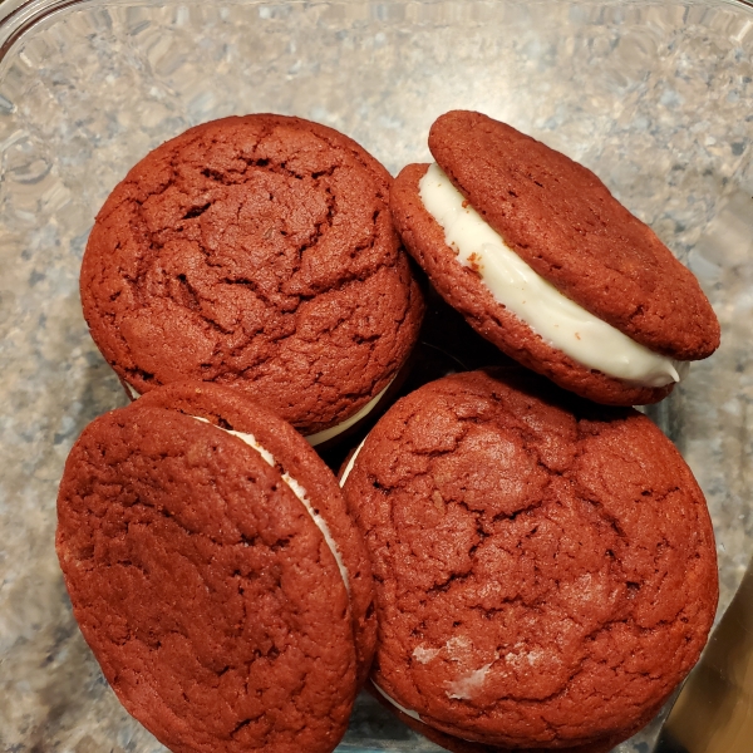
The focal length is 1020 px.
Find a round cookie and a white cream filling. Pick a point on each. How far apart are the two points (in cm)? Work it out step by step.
Round cookie: pixel (532, 561), depth ≈ 18.0 cm
White cream filling: pixel (540, 294), depth ≈ 17.3 cm
Difference in the image plane ≈ 4.7 cm
Depth difference = 18.0 − 17.3 = 0.7 cm
Distance = √(difference in the image plane² + depth difference²) = √(4.7² + 0.7²) = 4.8 cm
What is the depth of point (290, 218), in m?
0.20
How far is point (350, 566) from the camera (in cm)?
16.9
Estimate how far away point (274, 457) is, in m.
0.17
